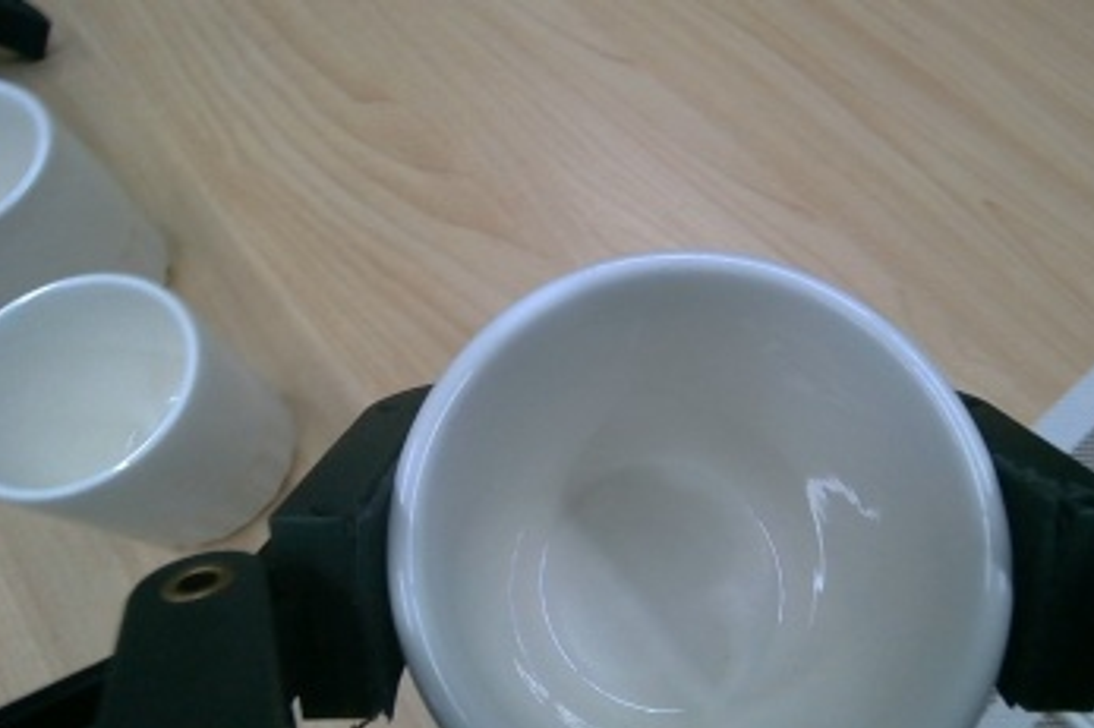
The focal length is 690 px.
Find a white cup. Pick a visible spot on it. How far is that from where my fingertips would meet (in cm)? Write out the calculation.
Where the fingertips would meet: at (664, 417), depth ≈ 11.2 cm
White cup: at (118, 430), depth ≈ 20.1 cm
Ahead = object depth - fingertip depth = 20.1 - 11.2 = 8.9 cm
Right of the fingertips ≈ -15.4 cm
Down from the fingertips ≈ 0.9 cm
Total distance = √(ahead² + right² + down²) = √(8.9² + (-15.4)² + 0.9²) = 17.8 cm
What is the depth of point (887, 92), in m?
0.308
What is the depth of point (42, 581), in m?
0.215
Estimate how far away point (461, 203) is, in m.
0.278
